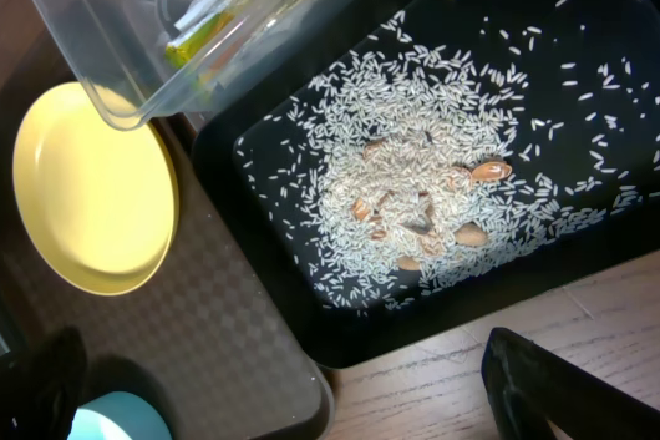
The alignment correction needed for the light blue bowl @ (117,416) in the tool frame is 14.7 centimeters to the left and 24.6 centimeters down.
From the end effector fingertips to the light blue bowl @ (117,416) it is 33.8 centimeters.
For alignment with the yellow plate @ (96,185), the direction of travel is left.
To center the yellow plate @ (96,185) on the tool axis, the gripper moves 16.7 centimeters to the left and 5.7 centimeters down.
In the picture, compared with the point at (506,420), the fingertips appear higher.
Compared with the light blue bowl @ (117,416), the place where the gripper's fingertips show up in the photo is higher.
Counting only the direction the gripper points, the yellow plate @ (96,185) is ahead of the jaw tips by 26.9 centimeters.
